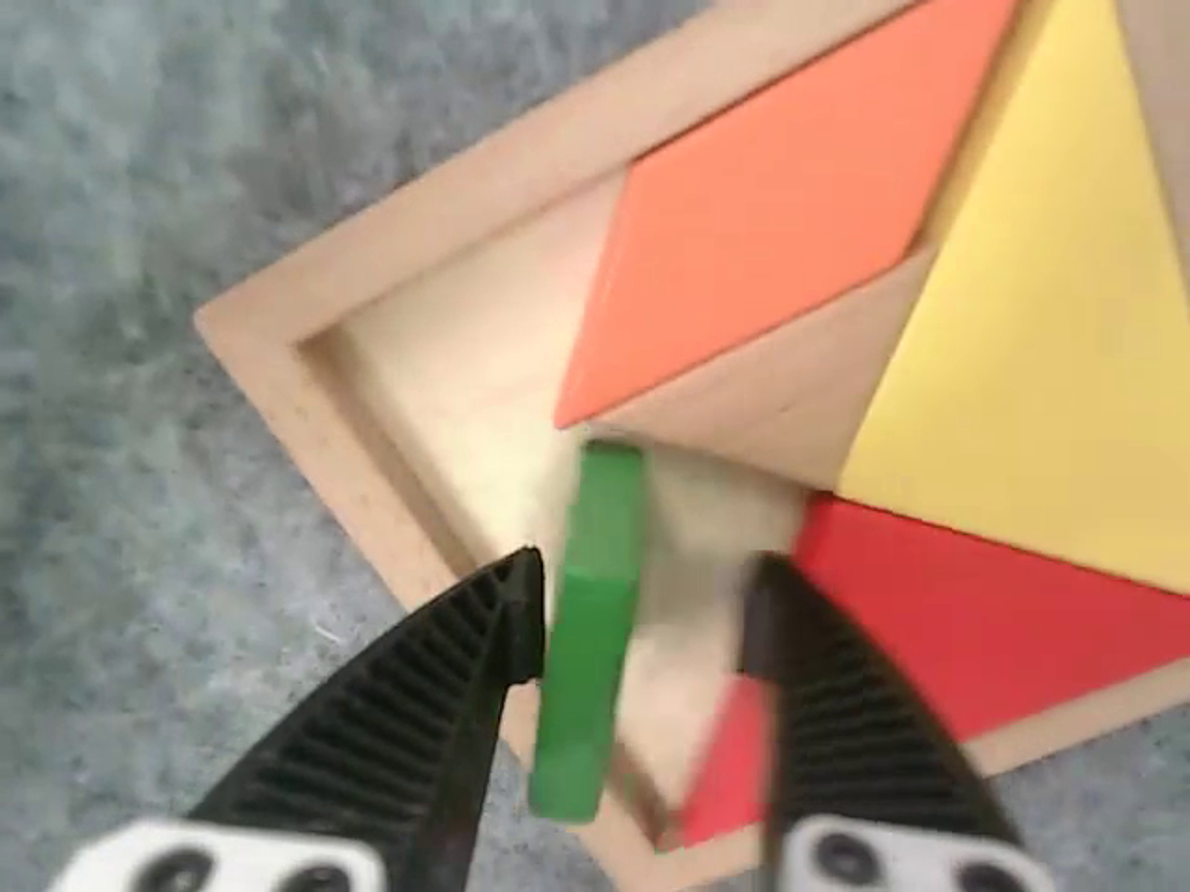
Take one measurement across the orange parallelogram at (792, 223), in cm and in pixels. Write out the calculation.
True size ≈ 2.6 cm
Edges: (728, 110), (834, 296)
Size in pixels = √((834 − 728)² + (296 − 110)²) = 214 px
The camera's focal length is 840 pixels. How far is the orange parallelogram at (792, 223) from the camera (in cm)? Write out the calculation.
Distance from the camera = focal length × true size / size in pixels = 840 × 2.6 / 214 = 10.2 cm
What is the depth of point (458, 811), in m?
0.09
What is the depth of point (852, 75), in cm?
9.8
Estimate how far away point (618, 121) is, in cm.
10.1
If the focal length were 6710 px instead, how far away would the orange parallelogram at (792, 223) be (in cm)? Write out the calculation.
Distance from the camera = focal length × true size / size in pixels = 6710 × 2.6 / 214 = 81.5 cm
